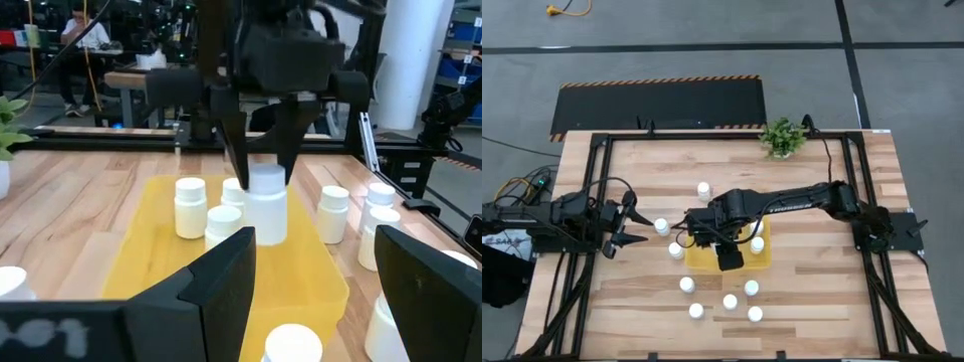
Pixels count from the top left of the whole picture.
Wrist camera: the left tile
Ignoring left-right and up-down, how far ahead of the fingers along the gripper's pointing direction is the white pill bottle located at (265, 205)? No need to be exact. 17 cm.
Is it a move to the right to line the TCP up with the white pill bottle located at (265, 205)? No.
